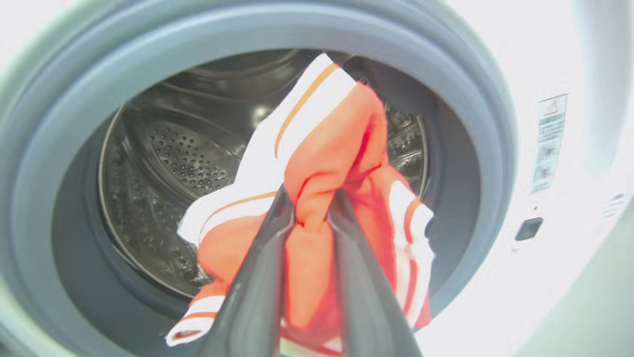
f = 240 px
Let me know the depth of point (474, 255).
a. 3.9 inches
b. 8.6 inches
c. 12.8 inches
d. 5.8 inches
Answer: b
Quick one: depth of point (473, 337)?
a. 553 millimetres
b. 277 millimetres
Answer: b
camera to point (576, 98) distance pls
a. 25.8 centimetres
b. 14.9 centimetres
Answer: b
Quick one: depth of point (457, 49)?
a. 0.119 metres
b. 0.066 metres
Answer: a
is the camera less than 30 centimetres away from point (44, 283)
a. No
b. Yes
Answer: b
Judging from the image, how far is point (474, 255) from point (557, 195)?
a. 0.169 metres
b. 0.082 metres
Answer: b
